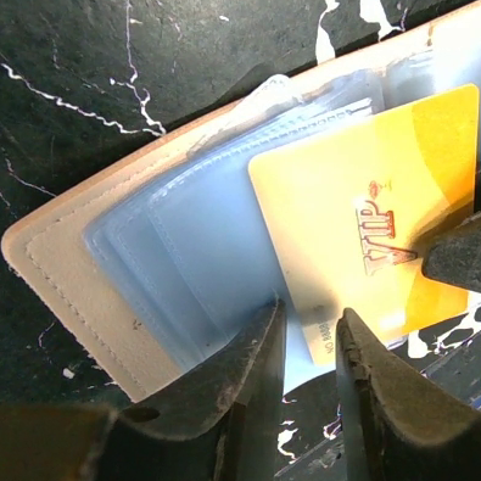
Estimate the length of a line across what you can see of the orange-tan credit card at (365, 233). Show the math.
True size ≈ 5.4 cm
Edges: (280, 262), (471, 199)
Apparent size = sqrt((471 - 280)^2 + (262 - 199)^2) = 201 px
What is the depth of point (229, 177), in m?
0.116
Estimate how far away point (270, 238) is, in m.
0.130
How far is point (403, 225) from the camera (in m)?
0.139
